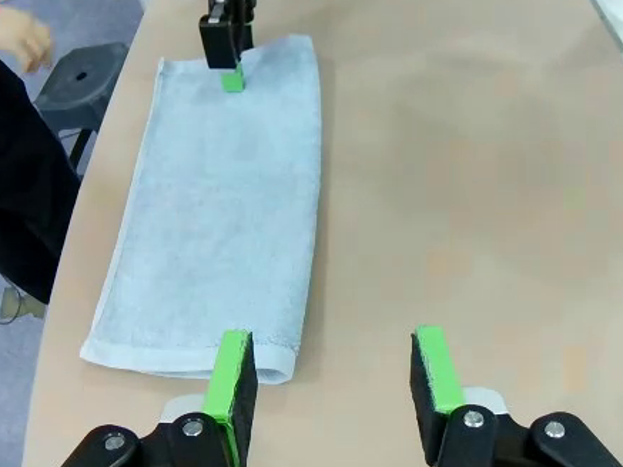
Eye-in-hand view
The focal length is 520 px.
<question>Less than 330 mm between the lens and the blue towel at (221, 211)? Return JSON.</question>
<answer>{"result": false}</answer>
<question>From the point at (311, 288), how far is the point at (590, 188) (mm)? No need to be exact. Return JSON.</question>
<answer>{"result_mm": 263}</answer>
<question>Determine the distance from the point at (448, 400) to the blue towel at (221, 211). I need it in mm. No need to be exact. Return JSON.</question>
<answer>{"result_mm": 366}</answer>
